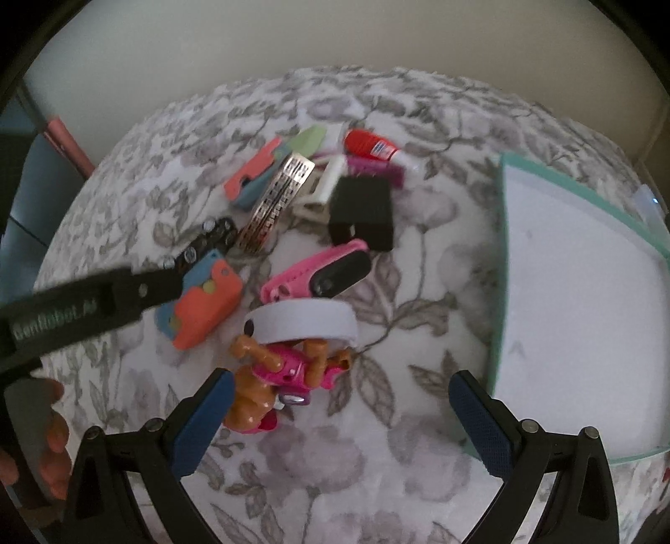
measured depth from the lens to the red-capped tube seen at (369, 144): 8 inches
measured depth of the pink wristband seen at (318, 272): 5 inches
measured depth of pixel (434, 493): 4 inches
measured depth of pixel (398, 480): 5 inches
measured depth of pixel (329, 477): 5 inches
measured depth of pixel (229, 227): 7 inches
